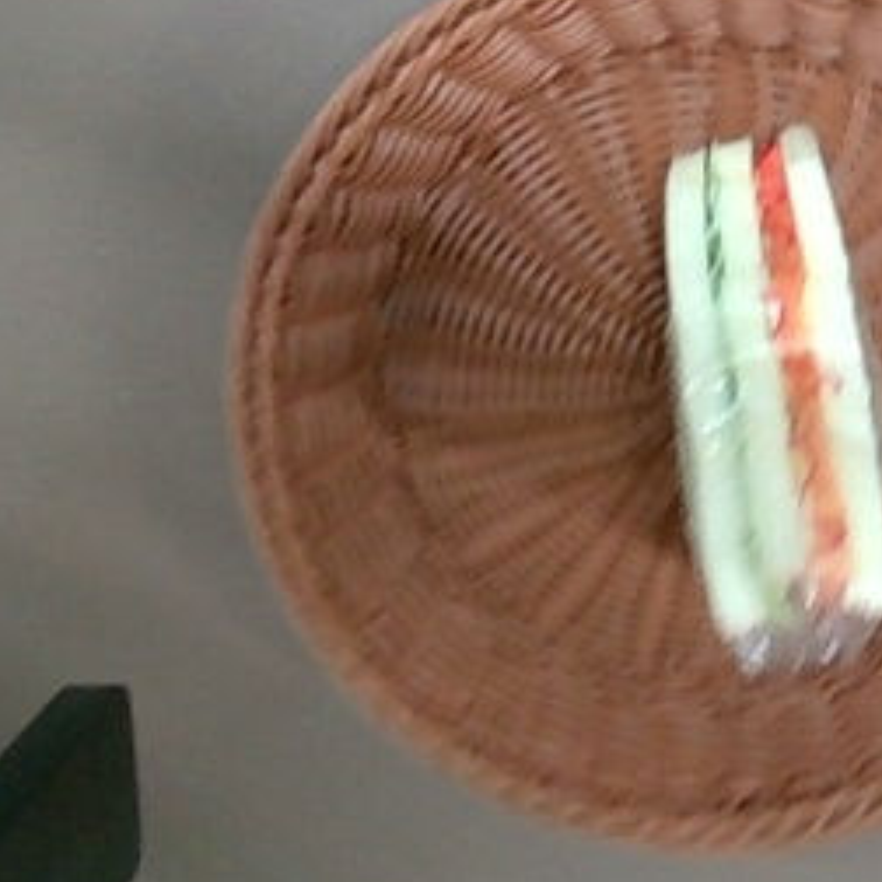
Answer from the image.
<question>I need the width of the sandwich at (782, 400). Answer in inches. Tell me briefly.</question>
<answer>The sandwich at (782, 400) is approximately 2.1 inches in width.</answer>
<question>Which one is more distant from the lens: the sandwich at (782, 400) or the basket at (428, 463)? Answer in a sentence.</question>
<answer>Comparing the basket at (428, 463) and the sandwich at (782, 400), the more distant object is the basket.</answer>
